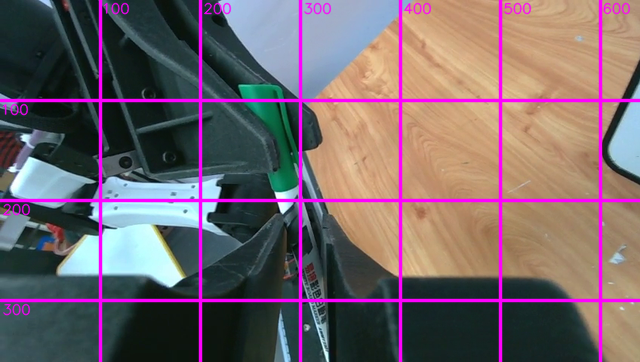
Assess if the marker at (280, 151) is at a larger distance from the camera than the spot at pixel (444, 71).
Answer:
Nope
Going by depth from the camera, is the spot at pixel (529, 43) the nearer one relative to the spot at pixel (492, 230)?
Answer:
Nope
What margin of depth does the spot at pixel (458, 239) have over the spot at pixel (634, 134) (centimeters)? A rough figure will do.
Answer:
Roughly 10 cm
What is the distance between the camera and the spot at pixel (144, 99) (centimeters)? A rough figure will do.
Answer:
Roughly 14 cm
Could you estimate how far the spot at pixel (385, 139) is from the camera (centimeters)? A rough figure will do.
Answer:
Roughly 46 cm
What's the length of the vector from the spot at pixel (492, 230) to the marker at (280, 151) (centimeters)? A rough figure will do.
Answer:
Roughly 28 cm
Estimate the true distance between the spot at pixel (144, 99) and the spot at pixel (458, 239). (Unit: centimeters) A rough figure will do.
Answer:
Roughly 31 cm
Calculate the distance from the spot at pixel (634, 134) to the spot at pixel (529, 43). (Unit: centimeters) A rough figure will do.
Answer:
Roughly 19 cm
